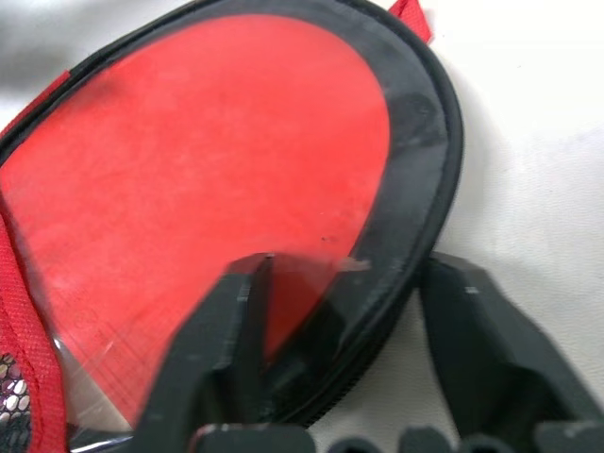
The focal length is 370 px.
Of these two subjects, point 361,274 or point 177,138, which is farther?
point 177,138

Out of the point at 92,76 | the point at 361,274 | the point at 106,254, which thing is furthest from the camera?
the point at 92,76

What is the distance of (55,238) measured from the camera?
12.4 cm

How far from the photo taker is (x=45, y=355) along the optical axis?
0.105m

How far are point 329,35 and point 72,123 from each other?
0.105 m

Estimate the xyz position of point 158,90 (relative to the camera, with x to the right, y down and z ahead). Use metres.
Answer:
(-0.054, -0.052, 0.142)

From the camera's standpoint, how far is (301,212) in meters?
0.105

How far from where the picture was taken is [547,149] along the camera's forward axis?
11.2cm

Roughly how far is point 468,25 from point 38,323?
178mm

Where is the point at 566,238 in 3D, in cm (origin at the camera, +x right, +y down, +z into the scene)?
(7.4, 0.3, 10.1)

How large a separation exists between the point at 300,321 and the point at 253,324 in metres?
0.019

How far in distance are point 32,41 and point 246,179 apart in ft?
0.624

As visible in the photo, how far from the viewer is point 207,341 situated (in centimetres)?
6.0

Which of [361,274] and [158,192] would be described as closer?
[361,274]

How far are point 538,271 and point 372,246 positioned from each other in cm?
4.7

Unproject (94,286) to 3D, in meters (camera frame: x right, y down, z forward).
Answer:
(-0.061, 0.018, 0.112)

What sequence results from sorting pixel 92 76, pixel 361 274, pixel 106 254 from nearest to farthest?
pixel 361 274 → pixel 106 254 → pixel 92 76

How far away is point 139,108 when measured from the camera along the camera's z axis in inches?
5.53

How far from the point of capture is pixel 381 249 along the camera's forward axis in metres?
0.090

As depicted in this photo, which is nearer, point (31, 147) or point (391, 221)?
point (391, 221)

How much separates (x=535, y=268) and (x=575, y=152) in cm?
3.9

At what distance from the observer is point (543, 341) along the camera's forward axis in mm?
61

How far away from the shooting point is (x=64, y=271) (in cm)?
11.7
